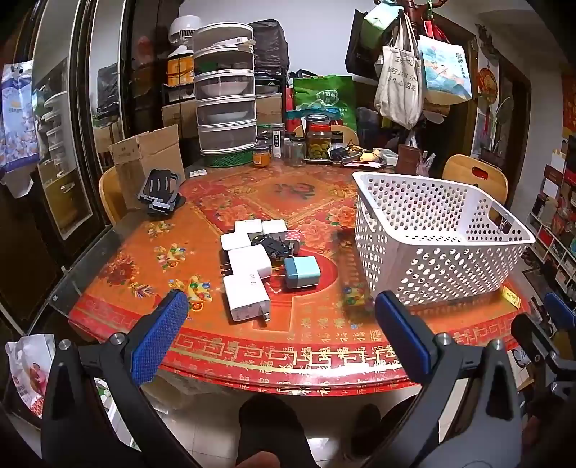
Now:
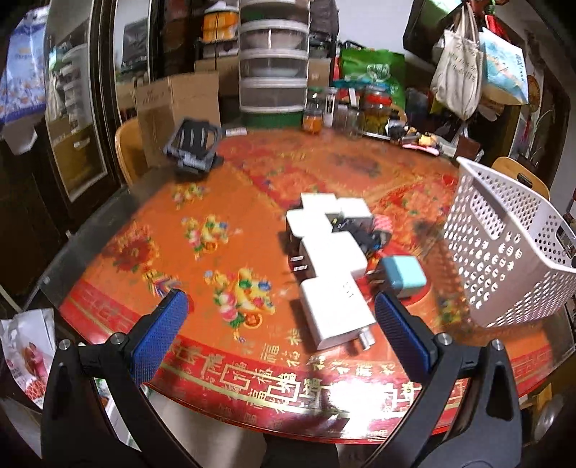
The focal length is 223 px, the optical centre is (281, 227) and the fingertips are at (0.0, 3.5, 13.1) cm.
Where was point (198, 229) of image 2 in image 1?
[165, 253]
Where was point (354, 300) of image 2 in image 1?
[255, 287]
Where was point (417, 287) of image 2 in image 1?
[313, 277]
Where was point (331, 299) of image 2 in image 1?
[239, 286]
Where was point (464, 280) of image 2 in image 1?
[365, 271]
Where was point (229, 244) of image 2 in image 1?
[185, 261]
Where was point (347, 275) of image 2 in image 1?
[253, 272]
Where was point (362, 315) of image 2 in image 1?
[259, 295]
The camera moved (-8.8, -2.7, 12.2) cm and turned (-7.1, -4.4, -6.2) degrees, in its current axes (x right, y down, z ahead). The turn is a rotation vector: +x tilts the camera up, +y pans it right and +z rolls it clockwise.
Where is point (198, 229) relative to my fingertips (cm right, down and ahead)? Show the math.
In image 1: (165, 253)
Lens distortion: too large to triangulate
Estimated depth ≈ 32.9 cm
Right of the camera ≈ -12.8 cm
Down from the camera ≈ 0.3 cm
Offset = (right, down, depth) − fingertips = (-12.8, 0.3, 32.9) − (0.0, 3.5, 13.1) = (-12.8, -3.2, 19.8) cm
Between the fingers? no
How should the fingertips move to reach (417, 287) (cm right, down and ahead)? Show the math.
In image 1: (313, 277)
Lens distortion: too large to triangulate
Estimated depth ≈ 21.3 cm
Right of the camera ≈ 15.6 cm
Down from the camera ≈ 6.8 cm
Offset = (right, down, depth) − fingertips = (15.6, 6.8, 21.3) − (0.0, 3.5, 13.1) = (15.6, 3.3, 8.2) cm
Between the fingers? no
